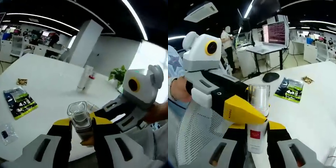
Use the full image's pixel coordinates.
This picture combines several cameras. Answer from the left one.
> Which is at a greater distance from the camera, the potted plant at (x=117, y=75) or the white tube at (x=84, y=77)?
potted plant
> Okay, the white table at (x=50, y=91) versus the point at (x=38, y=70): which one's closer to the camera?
white table at (x=50, y=91)
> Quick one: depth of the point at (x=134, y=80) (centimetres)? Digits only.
10.2
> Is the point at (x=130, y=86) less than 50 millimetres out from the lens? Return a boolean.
false
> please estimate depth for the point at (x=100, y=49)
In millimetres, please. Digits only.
3358
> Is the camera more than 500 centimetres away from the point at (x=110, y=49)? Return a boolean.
false
